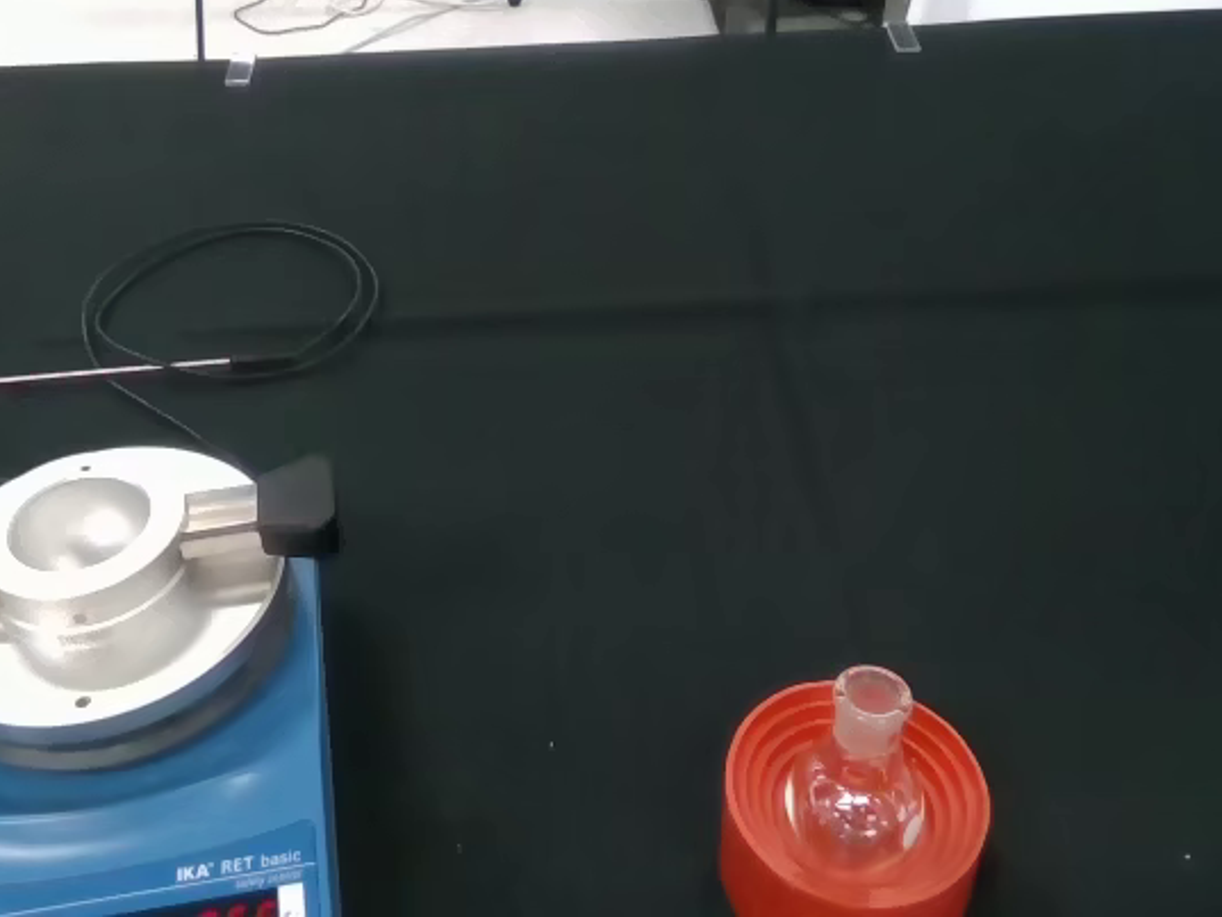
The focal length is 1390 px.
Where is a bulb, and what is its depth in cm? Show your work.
Pixel: (849, 797)
Edges: (839, 678), (861, 870)
Size in pixels = sqrt((861 - 839)^2 + (870 - 678)^2) = 193 px
Actual size ≈ 6.9 cm
Distance = focal length * actual size / size in pixels = 1390 * 6.9 / 193 = 49.7 cm
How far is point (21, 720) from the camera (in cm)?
49.4
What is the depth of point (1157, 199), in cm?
88.1
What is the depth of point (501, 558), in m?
0.66
